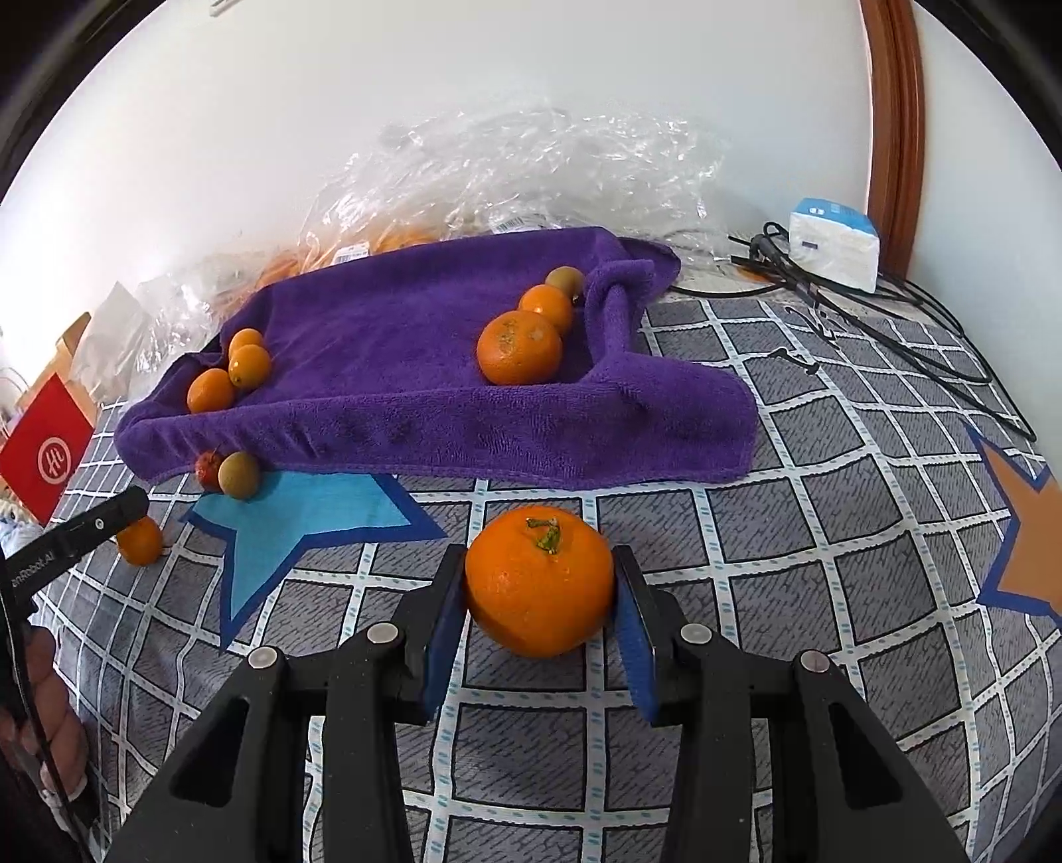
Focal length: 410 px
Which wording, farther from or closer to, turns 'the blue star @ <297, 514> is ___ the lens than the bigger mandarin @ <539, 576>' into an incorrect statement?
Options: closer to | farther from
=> closer to
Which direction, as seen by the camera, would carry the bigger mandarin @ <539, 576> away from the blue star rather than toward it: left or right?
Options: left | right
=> right
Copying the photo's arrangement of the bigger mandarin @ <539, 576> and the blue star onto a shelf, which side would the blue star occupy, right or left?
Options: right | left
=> left
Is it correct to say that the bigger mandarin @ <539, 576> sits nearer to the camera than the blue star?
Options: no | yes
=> yes
